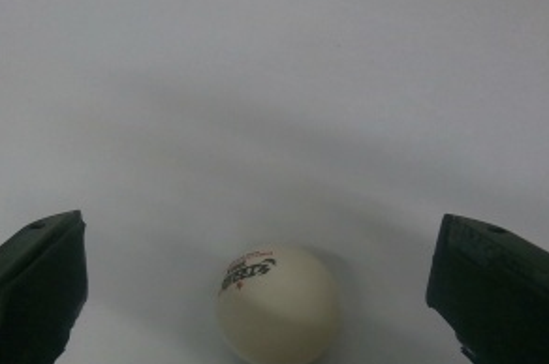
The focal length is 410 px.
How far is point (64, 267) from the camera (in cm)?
8.0
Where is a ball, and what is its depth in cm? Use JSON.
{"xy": [277, 306], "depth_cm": 12.0}
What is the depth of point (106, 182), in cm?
18.2
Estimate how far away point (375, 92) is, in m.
0.185
